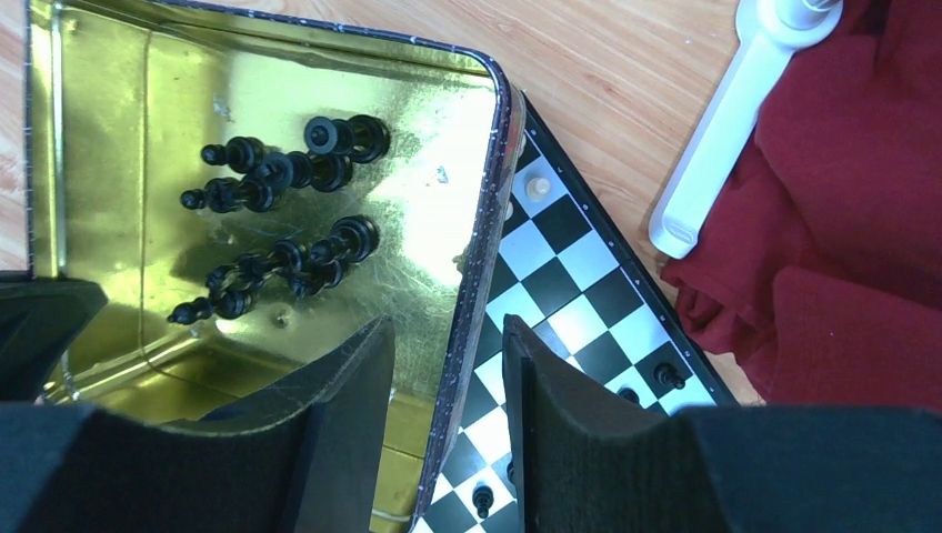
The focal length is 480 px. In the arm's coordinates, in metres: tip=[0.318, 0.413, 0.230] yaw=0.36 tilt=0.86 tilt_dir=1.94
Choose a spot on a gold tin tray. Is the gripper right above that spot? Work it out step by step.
Gold tin tray: pixel (161, 77)
Where the gripper would land: (454, 308)
Gap right in the image ≈ -0.126 m
Gap up in the image ≈ 0.099 m
Image right, in the arm's axes = (cos(yaw), sin(yaw)) = (cos(0.36), sin(0.36)) = (0.936, 0.352)
Image up, in the arm's axes = (-sin(yaw), cos(yaw)) = (-0.352, 0.936)
Move = gap right · image right + gap up · image up = -0.126 · (0.936, 0.352) + 0.099 · (-0.352, 0.936) = (-0.153, 0.048) m
Goal = tip + move = (0.318, 0.413) + (-0.153, 0.048) = (0.165, 0.461) m
Distance to move = √((-0.153)² + 0.048²) = 0.160 m
Lined up (within 0.02 m)? 0.160 ≥ 0.02, so no
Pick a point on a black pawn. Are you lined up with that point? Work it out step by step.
Black pawn: pixel (354, 138)
Where the gripper would land: (454, 308)
Gap right in the image ≈ -0.038 m
Gap up in the image ≈ 0.068 m
Image right, in the arm's axes = (cos(yaw), sin(yaw)) = (cos(0.36), sin(0.36)) = (0.936, 0.352)
Image up, in the arm's axes = (-sin(yaw), cos(yaw)) = (-0.352, 0.936)
Move = gap right · image right + gap up · image up = -0.038 · (0.936, 0.352) + 0.068 · (-0.352, 0.936) = (-0.060, 0.050) m
Goal = tip + move = (0.318, 0.413) + (-0.060, 0.050) = (0.258, 0.463) m
Distance to move = √((-0.060)² + 0.050²) = 0.078 m
Lined up (within 0.02 m)? 0.078 ≥ 0.02, so no
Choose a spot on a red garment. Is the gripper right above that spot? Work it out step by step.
Red garment: pixel (805, 278)
Where the gripper would land: (454, 308)
Gap right in the image ≈ 0.173 m
Gap up in the image ≈ 0.012 m
Image right, in the arm's axes = (cos(yaw), sin(yaw)) = (cos(0.36), sin(0.36)) = (0.936, 0.352)
Image up, in the arm's axes = (-sin(yaw), cos(yaw)) = (-0.352, 0.936)
Move = gap right · image right + gap up · image up = 0.173 · (0.936, 0.352) + 0.012 · (-0.352, 0.936) = (0.158, 0.072) m
Goal = tip + move = (0.318, 0.413) + (0.158, 0.072) = (0.476, 0.485) m
Distance to move = √(0.158² + 0.072²) = 0.174 m
Lined up (within 0.02 m)? 0.174 ≥ 0.02, so no
